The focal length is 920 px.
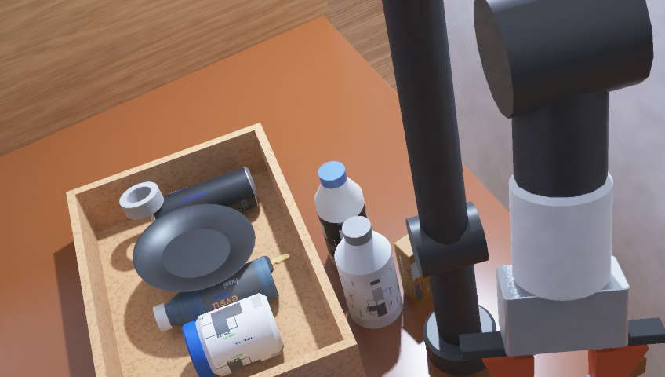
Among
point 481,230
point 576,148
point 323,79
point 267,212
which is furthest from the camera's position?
point 323,79

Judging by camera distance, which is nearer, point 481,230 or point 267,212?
point 481,230

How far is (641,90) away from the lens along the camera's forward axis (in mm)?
1046

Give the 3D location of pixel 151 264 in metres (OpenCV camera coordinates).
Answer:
(-0.209, 0.087, 1.057)

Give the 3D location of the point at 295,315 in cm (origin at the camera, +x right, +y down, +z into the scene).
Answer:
(-4.2, 14.4, 104.2)

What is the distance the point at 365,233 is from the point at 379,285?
0.220 ft

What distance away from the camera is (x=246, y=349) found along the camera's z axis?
962mm

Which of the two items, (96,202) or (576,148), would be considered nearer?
(576,148)

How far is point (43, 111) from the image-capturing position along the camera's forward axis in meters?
1.341

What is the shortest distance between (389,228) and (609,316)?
0.651 meters

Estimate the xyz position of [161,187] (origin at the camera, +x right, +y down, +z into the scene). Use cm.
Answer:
(-22.1, -0.2, 118.5)

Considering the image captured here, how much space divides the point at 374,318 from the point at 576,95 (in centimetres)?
62.4

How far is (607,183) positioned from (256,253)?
723mm

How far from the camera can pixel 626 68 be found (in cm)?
39.8

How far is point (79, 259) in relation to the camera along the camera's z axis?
106.6 centimetres

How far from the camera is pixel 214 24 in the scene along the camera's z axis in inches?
54.41

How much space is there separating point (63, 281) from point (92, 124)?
0.305m

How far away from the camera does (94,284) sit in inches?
41.64

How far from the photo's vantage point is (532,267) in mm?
451

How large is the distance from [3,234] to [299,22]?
1.810 feet

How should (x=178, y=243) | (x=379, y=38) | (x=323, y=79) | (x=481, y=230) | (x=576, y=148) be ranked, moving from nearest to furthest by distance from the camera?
(x=576, y=148), (x=481, y=230), (x=178, y=243), (x=323, y=79), (x=379, y=38)

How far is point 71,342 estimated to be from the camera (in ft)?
3.541
